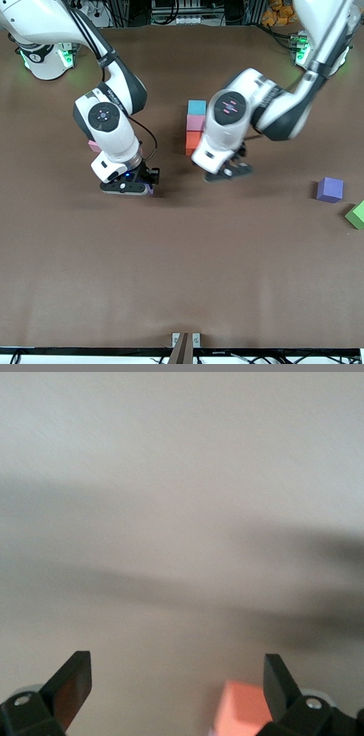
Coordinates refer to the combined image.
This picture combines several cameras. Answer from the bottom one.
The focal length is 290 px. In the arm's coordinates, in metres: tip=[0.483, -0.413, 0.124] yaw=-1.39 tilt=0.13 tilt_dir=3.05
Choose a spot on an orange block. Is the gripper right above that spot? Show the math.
Orange block: at (243, 706)
Where the gripper would land: (190, 593)
Error right in the image: about 0.047 m
Error up in the image: about -0.086 m
Image right, in the arm's axes = (cos(yaw), sin(yaw)) = (cos(-1.39), sin(-1.39)) = (0.180, -0.984)
Image up, in the arm's axes = (-sin(yaw), cos(yaw)) = (0.984, 0.180)
Move = error right * image right + error up * image up = 0.047 * (0.180, -0.984) + (-0.086) * (0.984, 0.180) = (-0.076, -0.062) m
Goal = tip + move = (0.483, -0.413) + (-0.076, -0.062) = (0.407, -0.475) m
Distance to move = sqrt((-0.076)^2 + (-0.062)^2) = 0.098 m
Lined up (within 0.02 m)? 0.098 >= 0.02, so no
